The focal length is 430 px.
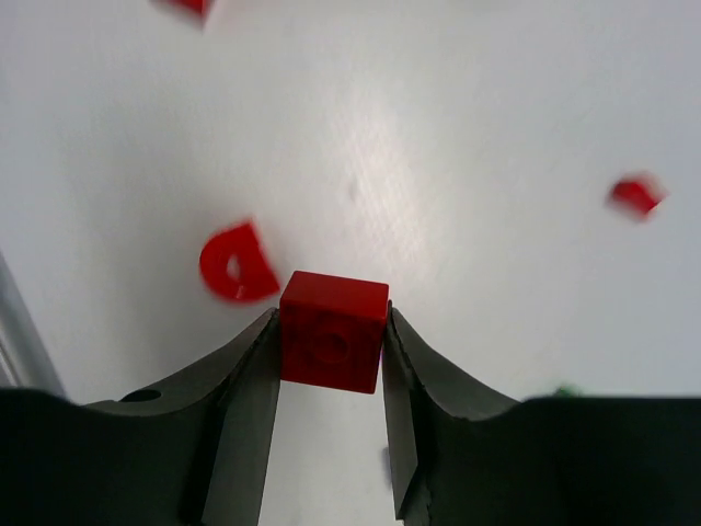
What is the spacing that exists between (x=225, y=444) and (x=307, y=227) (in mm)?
203

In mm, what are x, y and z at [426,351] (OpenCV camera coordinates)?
(18, 20, 103)

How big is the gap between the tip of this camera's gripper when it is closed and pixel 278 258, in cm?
13.0

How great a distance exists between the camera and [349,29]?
0.855ft

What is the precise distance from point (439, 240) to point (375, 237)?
43 mm

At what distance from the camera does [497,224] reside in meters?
0.287

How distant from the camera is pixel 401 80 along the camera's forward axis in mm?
268

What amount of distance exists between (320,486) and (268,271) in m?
0.154

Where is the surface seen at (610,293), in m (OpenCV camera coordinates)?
(0.185, 0.017, 0.303)

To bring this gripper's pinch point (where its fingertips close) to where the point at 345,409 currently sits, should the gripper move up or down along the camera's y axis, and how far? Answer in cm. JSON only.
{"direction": "down", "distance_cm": 7.7}

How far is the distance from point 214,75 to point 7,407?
0.261m

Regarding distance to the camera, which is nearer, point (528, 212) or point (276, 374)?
point (276, 374)

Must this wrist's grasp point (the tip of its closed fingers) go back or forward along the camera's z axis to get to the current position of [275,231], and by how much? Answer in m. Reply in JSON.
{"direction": "forward", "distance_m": 0.120}

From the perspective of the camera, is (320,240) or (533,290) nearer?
(320,240)

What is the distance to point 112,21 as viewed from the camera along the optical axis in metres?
0.244

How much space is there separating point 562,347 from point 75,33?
36.8 cm

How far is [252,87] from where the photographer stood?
258 mm

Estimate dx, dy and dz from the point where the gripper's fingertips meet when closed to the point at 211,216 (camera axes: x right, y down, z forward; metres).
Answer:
(-0.079, -0.049, 0.114)

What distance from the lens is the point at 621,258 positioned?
301 mm

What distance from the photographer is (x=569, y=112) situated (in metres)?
0.284

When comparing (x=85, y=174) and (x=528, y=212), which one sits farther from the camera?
(x=528, y=212)

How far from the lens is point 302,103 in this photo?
262 millimetres

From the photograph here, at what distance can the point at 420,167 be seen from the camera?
276 mm

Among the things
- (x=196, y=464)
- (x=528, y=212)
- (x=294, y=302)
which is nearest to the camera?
(x=196, y=464)

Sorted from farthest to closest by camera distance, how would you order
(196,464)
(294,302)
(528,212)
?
1. (528,212)
2. (294,302)
3. (196,464)

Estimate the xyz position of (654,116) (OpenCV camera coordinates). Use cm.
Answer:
(20.9, -10.5, 29.1)

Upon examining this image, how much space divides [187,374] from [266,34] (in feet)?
0.767
